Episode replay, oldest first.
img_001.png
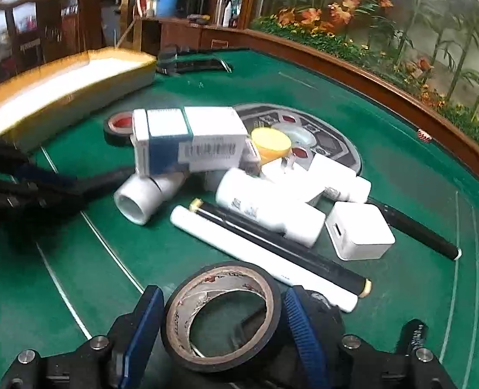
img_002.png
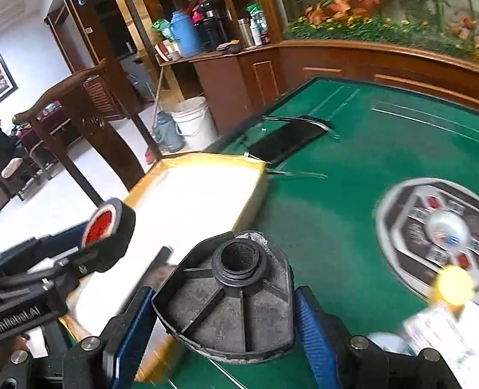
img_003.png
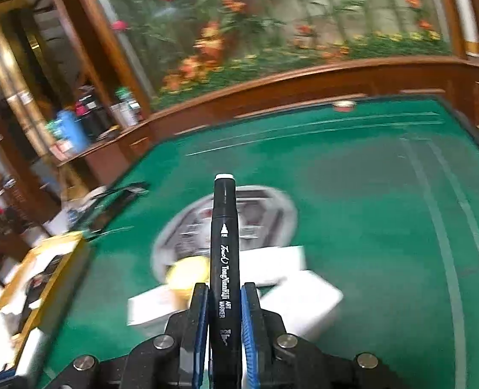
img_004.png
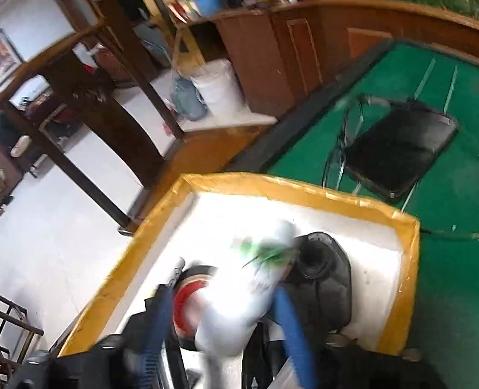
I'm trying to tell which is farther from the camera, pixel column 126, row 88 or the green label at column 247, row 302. pixel column 126, row 88
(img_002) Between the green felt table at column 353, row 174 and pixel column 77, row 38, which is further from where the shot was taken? pixel column 77, row 38
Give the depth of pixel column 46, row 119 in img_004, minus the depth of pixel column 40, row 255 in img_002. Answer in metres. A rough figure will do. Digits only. 2.40
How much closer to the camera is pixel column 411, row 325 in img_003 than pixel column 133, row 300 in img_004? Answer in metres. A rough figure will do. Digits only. 0.04
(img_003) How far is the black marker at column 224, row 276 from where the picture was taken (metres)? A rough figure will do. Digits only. 0.11
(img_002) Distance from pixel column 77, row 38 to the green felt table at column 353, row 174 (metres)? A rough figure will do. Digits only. 4.98
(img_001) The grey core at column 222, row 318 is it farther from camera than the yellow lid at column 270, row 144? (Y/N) N
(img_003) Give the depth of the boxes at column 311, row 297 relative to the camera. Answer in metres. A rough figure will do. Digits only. 0.18
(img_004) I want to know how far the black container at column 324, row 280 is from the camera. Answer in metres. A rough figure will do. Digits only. 0.15
